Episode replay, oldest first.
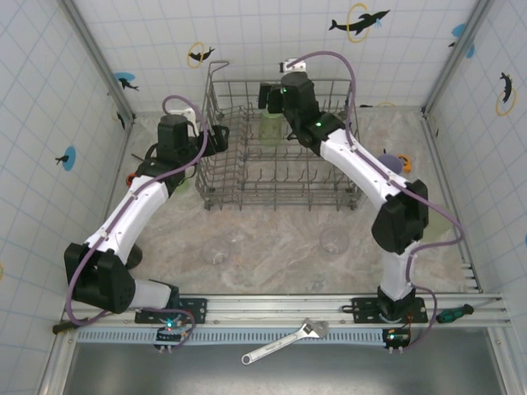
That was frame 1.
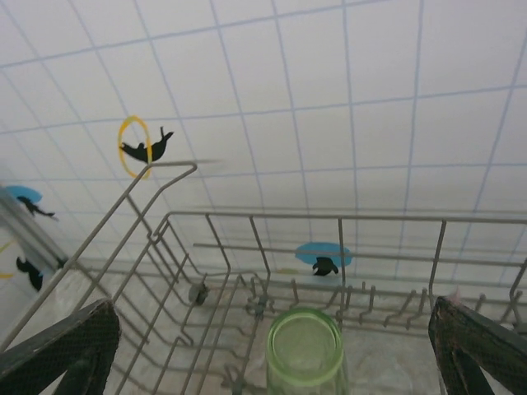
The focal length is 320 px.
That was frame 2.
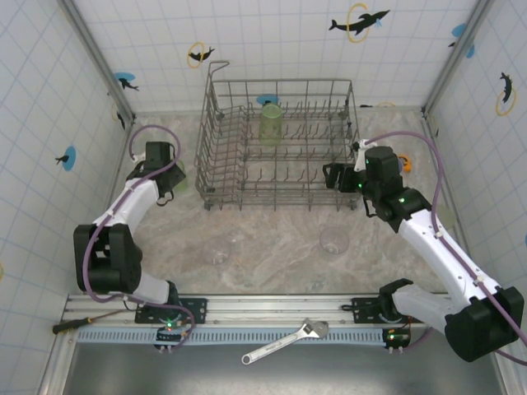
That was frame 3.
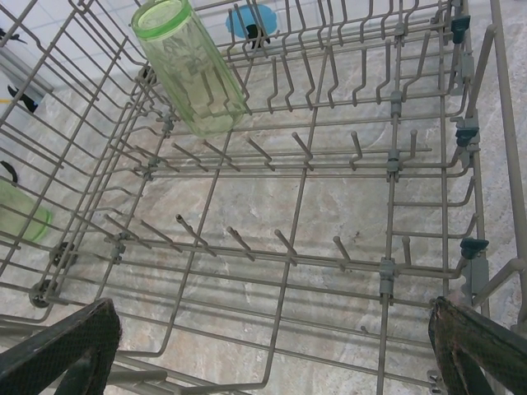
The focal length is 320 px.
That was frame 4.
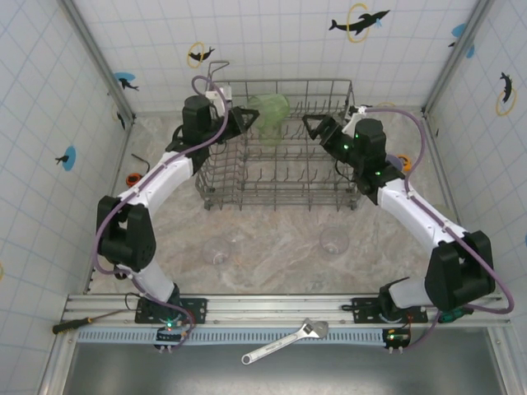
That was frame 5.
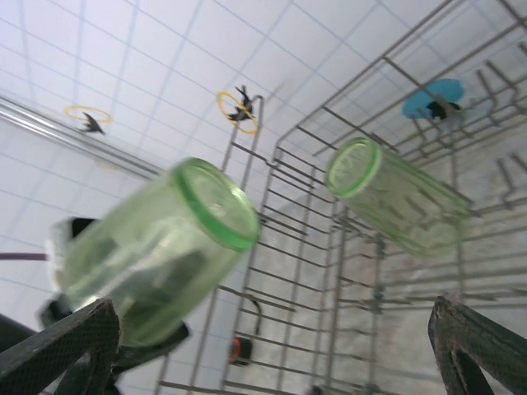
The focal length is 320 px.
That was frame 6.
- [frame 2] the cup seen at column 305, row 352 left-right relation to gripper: right
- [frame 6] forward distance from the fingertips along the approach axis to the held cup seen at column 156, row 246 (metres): 0.062
